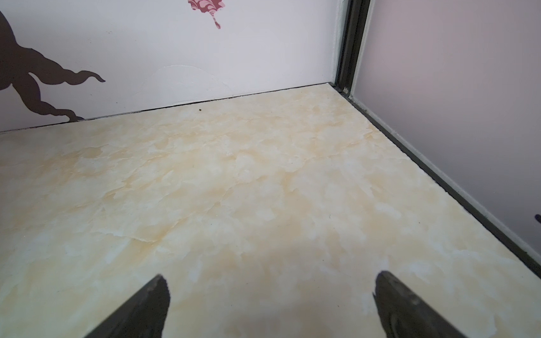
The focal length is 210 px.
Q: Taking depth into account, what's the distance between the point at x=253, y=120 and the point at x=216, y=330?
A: 10.9 in
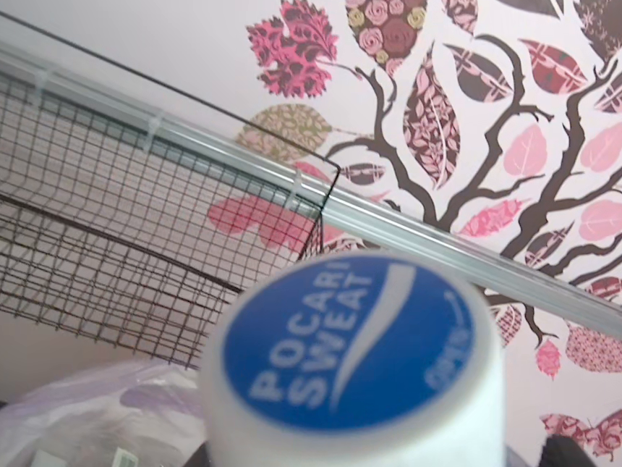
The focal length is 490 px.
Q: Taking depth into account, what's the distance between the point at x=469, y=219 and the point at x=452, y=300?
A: 19.2 in
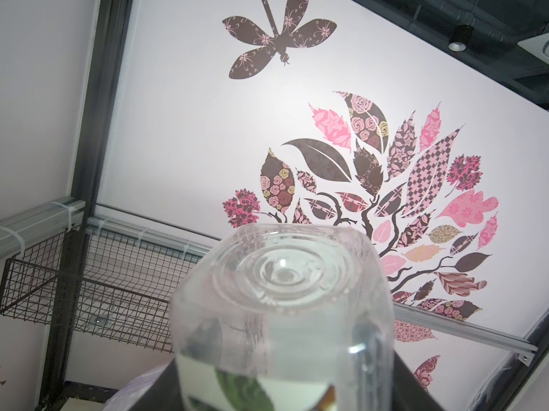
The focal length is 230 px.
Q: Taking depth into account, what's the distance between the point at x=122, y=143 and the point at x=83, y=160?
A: 2.7 in
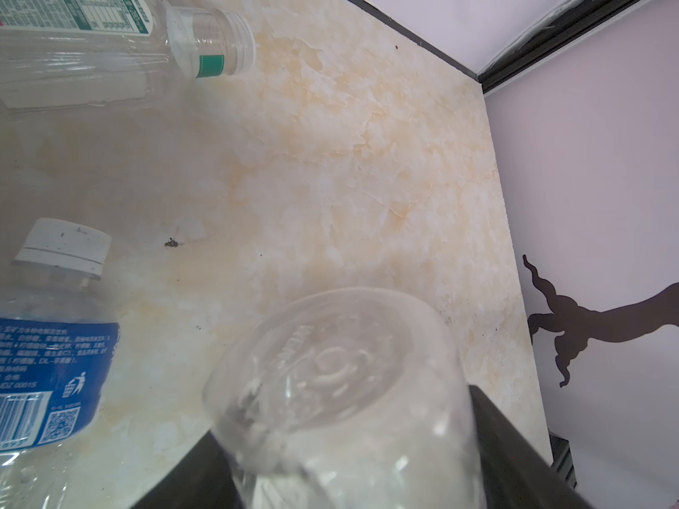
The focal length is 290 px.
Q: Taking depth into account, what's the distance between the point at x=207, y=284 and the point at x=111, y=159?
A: 3.9 in
